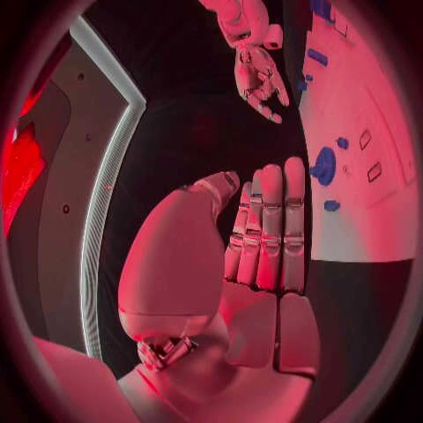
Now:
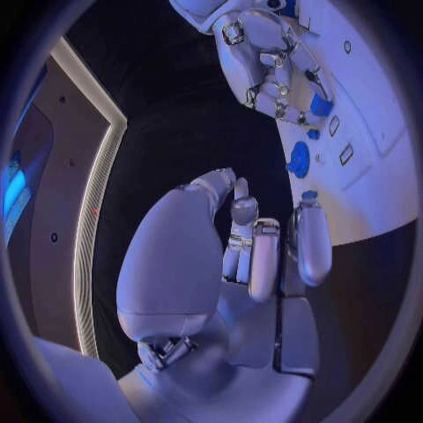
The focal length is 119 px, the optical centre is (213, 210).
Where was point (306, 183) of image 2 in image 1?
[329, 192]
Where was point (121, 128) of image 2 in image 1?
[139, 108]
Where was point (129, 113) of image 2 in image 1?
[148, 95]
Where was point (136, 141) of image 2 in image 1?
[154, 123]
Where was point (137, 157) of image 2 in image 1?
[154, 139]
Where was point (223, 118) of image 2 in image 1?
[244, 110]
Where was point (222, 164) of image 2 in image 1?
[241, 157]
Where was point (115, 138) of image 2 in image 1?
[133, 118]
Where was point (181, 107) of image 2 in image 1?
[201, 94]
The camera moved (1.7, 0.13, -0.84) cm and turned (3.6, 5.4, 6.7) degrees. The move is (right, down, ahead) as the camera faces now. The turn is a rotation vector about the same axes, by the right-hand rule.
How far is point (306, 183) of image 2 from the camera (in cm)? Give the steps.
In image 1: (329, 192)
Lens distortion: too large to triangulate
Depth by eye ≈ 19.6 cm
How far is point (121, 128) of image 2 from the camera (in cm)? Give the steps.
In image 1: (139, 108)
Lens distortion: too large to triangulate
Depth by eye ≈ 142.5 cm
